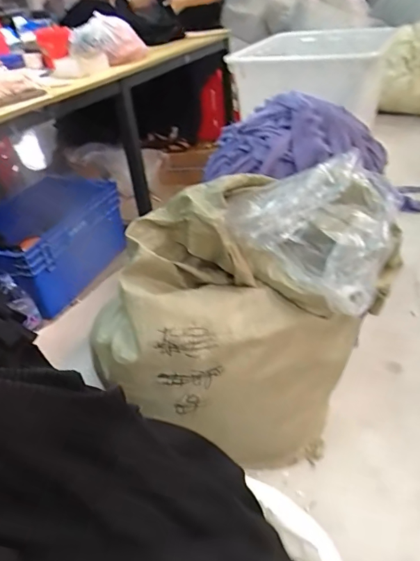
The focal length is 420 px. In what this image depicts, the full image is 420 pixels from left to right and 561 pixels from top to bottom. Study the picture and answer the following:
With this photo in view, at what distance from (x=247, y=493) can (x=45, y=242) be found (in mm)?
1187

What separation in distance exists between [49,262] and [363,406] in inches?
44.51

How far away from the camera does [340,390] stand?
1.228 m

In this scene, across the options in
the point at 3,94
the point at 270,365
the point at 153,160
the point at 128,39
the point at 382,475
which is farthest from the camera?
the point at 153,160

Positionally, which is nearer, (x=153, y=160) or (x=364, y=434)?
(x=364, y=434)

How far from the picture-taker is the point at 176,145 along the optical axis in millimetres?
2414

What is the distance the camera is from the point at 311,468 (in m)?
1.034

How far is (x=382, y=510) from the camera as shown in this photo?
0.950 meters

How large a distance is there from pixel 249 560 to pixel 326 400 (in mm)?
615

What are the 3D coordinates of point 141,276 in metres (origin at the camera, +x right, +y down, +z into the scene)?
(-0.157, -0.009, 0.972)

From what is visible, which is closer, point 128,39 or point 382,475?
point 382,475

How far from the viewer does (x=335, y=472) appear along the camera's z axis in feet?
3.413

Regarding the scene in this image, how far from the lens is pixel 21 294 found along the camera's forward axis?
1.444 m

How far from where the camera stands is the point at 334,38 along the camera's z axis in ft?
6.938

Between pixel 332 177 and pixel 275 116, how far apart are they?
42.6cm

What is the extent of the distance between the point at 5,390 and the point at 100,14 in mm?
1785

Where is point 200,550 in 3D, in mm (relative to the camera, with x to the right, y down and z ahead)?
(-9, 263, 415)

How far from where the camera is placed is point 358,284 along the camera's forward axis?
0.855m

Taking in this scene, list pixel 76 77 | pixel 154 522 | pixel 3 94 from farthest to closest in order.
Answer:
pixel 76 77
pixel 3 94
pixel 154 522

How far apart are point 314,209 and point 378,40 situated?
157.0 cm

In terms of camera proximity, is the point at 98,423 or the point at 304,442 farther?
the point at 304,442

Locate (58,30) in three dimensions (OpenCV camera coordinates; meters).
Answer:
(-0.667, -1.097, 1.864)

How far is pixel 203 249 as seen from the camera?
0.982m
